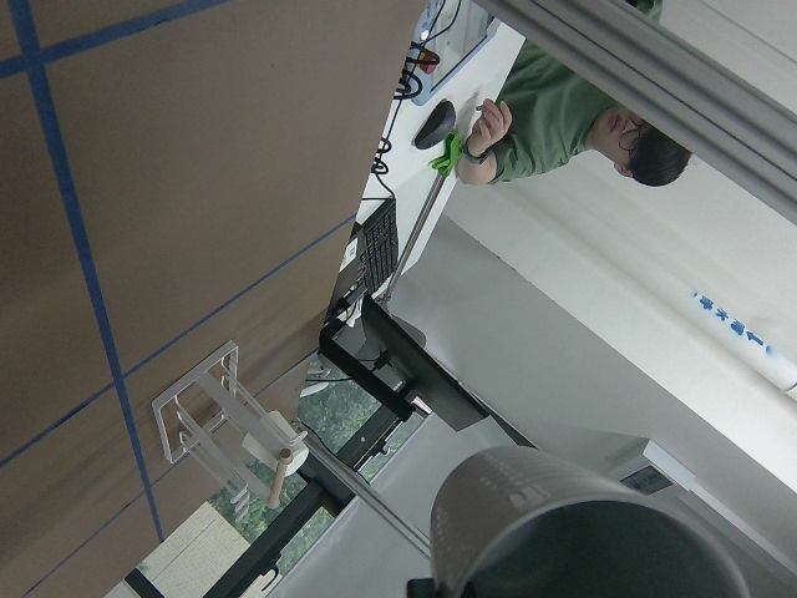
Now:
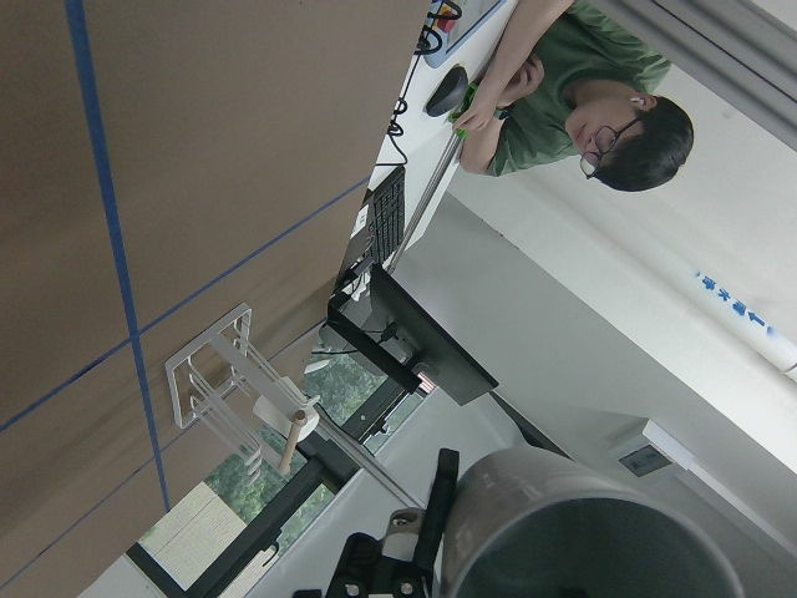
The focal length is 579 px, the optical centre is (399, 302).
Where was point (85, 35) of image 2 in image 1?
[55, 114]
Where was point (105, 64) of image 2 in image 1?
[76, 137]
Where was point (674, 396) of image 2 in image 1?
[673, 417]
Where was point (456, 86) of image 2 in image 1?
[444, 119]
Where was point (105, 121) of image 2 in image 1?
[78, 188]
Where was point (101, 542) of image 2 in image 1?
[93, 576]
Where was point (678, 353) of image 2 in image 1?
[676, 373]
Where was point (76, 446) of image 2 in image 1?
[63, 487]
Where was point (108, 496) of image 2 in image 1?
[99, 531]
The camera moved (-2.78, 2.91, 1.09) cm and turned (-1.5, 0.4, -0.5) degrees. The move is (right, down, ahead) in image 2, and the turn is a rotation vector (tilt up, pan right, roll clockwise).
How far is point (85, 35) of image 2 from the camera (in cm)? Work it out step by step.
Same point in image 1: (55, 114)
Lens distortion: small
Without the rotation = (55, 114) rotated by (1.5, -0.4, 0.5) degrees = (48, 93)
Shift in y = 93 - 35 = 58 px
Pixels from centre = 93 - 302 = -209 px
Depth = (focal length · move down - pixels from centre · move ahead) / shift = (579 · 2.91 - (-209) · 1.09) / 58 = (1684.89 - (-227.81)) / 58 = 1912.7 / 58 = 33.0 cm
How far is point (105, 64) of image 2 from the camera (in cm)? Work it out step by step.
Same point in image 1: (76, 137)
Lens distortion: small
Without the rotation = (76, 137) rotated by (1.5, -0.4, 0.5) degrees = (70, 117)
Shift in y = 117 - 64 = 53 px
Pixels from centre = 117 - 302 = -185 px
Depth = (focal length · move down - pixels from centre · move ahead) / shift = (579 · 2.91 - (-185) · 1.09) / 53 = (1684.89 - (-201.65)) / 53 = 1886.54 / 53 = 35.6 cm
